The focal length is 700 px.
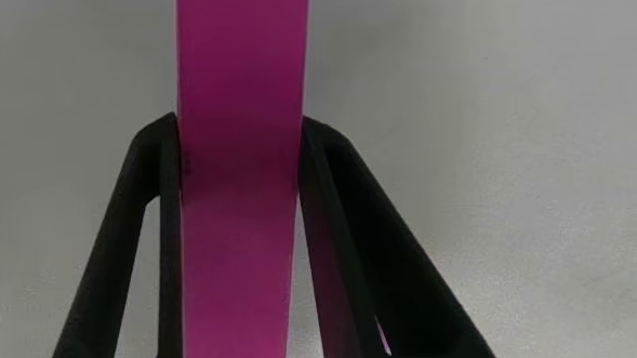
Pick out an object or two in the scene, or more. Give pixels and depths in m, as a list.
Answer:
- pink bar (242, 108): 0.113 m

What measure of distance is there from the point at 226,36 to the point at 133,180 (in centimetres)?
2.7

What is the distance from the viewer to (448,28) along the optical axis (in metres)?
0.146

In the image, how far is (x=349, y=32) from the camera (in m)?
0.142

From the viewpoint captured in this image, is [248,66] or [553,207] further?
[553,207]

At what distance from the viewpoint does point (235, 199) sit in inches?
4.68

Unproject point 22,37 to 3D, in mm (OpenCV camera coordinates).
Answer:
(-59, -28, 130)

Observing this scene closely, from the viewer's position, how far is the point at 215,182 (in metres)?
0.117

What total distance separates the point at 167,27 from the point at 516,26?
2.75 inches

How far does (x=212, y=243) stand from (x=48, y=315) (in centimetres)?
4.8

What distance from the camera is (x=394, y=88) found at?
0.480 feet

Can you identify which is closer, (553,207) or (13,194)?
(13,194)

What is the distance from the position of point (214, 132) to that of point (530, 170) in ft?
0.242

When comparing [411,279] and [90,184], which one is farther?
[90,184]

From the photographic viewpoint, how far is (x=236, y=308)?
0.418 ft

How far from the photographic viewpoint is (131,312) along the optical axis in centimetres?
14.5

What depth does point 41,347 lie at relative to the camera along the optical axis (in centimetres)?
14.4

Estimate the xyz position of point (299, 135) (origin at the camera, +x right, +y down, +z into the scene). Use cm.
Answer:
(-0.4, -0.7, 11.6)
